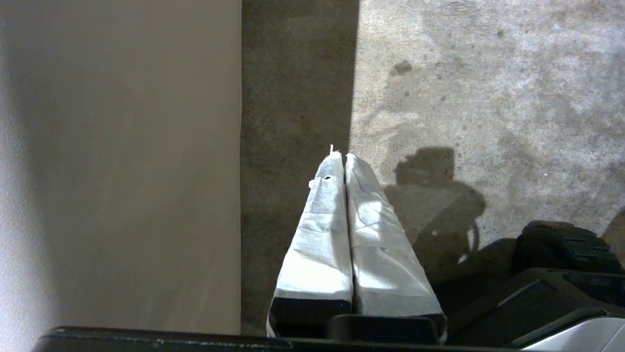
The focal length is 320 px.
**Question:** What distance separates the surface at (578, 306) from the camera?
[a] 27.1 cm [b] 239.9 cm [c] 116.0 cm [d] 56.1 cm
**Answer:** [a] 27.1 cm

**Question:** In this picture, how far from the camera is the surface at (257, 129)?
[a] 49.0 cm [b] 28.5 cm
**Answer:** [a] 49.0 cm

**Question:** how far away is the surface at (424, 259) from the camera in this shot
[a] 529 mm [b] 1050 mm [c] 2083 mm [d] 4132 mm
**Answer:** [a] 529 mm

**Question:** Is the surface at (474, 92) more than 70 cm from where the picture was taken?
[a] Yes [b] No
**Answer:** [b] No

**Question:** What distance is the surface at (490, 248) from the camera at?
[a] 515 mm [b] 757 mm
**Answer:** [a] 515 mm

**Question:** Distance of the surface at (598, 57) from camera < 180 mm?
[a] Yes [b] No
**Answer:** [b] No

